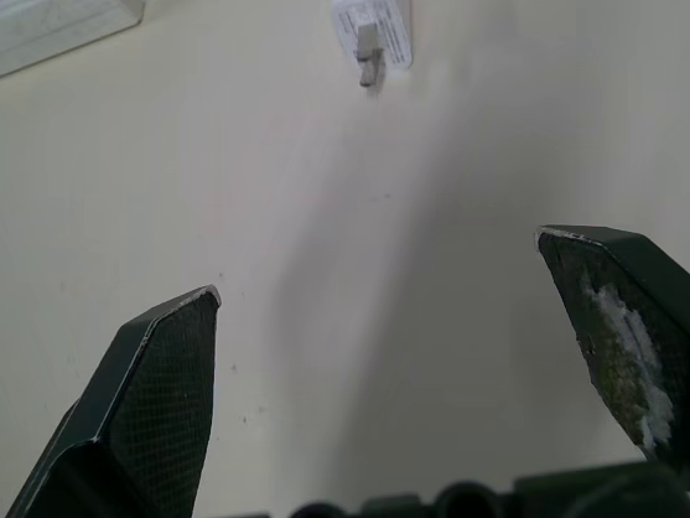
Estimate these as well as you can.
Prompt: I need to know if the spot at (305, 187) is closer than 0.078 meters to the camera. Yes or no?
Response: No.

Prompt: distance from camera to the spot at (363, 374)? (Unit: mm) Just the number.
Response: 141

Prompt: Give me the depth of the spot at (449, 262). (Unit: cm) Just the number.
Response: 14.2

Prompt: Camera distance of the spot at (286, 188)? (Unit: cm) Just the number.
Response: 16.9

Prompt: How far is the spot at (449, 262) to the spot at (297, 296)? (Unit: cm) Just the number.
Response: 4.8

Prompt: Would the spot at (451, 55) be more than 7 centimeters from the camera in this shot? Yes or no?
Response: Yes.

